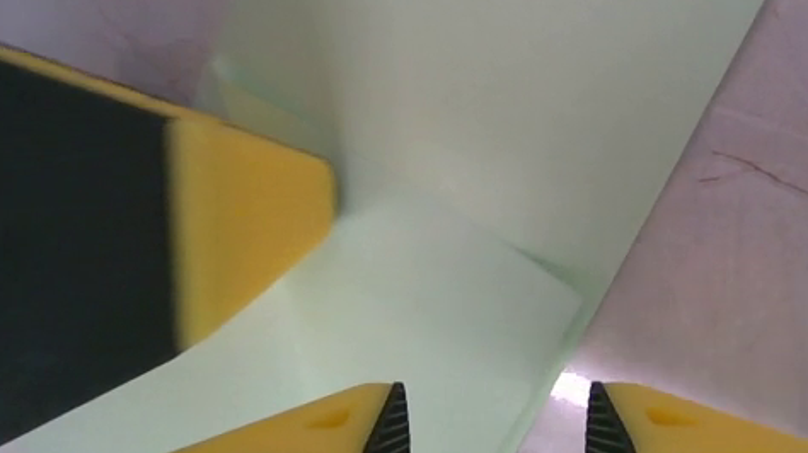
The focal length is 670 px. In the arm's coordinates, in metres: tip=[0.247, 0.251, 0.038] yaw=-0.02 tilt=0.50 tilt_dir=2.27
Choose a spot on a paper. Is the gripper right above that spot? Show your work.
Paper: at (529, 9)
Where the gripper would land: (555, 340)
Offset right in the picture ≈ -0.003 m
Offset up in the picture ≈ 0.059 m
Picture right, in the arm's axes = (cos(yaw), sin(yaw)) = (cos(-0.02), sin(-0.02)) = (1.000, -0.020)
Picture up, in the arm's axes = (-sin(yaw), cos(yaw)) = (0.020, 1.000)
Move = offset right * picture right + offset up * picture up = -0.003 * (1.000, -0.020) + 0.059 * (0.020, 1.000) = (-0.002, 0.059) m
Goal = tip + move = (0.247, 0.251) + (-0.002, 0.059) = (0.245, 0.310) m
Distance to move = sqrt((-0.002)^2 + 0.059^2) = 0.059 m
Lined up (within 0.02 m)? 0.059 >= 0.02, so no
